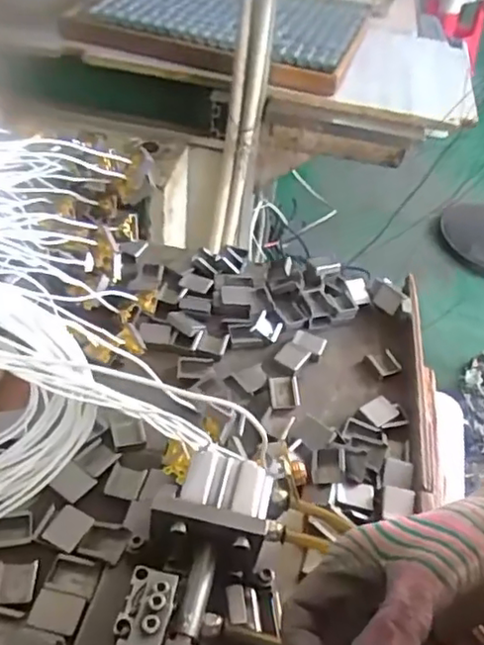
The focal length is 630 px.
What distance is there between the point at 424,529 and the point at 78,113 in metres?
0.94

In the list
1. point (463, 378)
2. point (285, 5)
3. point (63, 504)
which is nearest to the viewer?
point (63, 504)

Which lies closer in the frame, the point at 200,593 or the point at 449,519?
the point at 449,519

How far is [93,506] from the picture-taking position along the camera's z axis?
1.586ft

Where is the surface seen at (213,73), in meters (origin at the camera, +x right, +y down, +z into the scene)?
(-0.048, -0.430, 1.104)

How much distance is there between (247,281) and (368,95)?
24.47 inches

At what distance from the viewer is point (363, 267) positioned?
2055 millimetres

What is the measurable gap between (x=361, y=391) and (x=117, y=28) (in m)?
0.84

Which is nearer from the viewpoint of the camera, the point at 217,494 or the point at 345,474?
the point at 217,494

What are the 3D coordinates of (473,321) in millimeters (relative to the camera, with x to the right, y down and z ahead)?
(756, -4, 2032)

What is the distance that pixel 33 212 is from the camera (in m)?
0.60

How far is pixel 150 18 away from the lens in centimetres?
120.2

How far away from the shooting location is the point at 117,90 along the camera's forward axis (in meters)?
1.08

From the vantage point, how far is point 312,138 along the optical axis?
1.08m

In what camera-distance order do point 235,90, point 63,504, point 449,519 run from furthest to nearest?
point 235,90
point 63,504
point 449,519

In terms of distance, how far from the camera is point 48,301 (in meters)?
0.55

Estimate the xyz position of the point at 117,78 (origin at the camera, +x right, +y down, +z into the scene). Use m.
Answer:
(-0.207, -0.407, 1.071)

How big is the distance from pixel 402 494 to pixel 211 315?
269mm

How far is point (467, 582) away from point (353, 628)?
6.3 centimetres

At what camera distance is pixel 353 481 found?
0.53 m

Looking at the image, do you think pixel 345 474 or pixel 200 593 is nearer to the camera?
pixel 200 593

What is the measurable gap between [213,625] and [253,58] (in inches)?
34.83

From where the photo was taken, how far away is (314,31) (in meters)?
1.25
